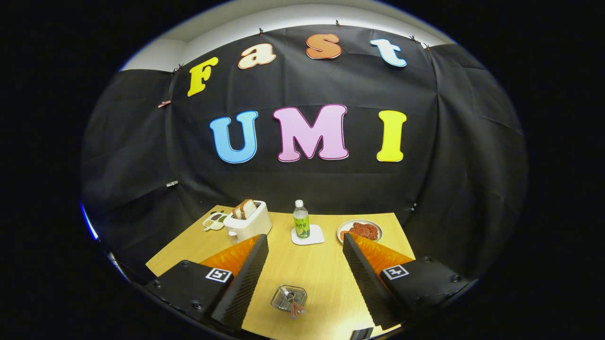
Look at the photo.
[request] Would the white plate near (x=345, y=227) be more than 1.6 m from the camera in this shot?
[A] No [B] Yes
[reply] [A]
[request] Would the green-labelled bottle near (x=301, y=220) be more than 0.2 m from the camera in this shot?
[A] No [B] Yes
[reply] [B]
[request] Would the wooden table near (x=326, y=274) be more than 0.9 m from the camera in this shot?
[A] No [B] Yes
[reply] [A]
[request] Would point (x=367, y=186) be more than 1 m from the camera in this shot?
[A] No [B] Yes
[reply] [A]
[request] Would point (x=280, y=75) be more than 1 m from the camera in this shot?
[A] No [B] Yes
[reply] [A]
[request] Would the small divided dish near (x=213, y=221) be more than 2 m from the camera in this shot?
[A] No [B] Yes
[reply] [A]
